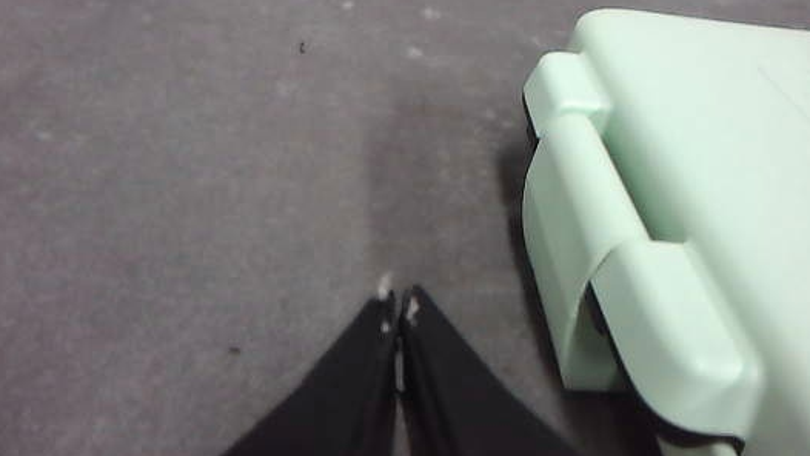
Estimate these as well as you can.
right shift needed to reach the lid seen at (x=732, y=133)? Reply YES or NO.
YES
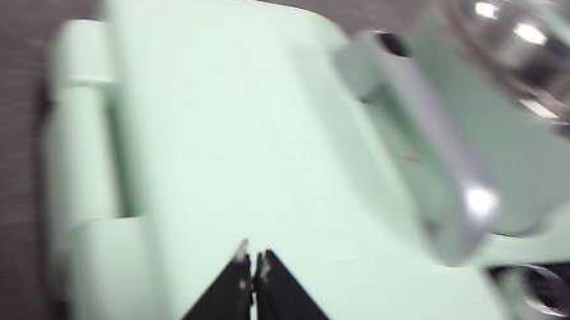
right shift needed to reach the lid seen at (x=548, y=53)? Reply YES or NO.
YES
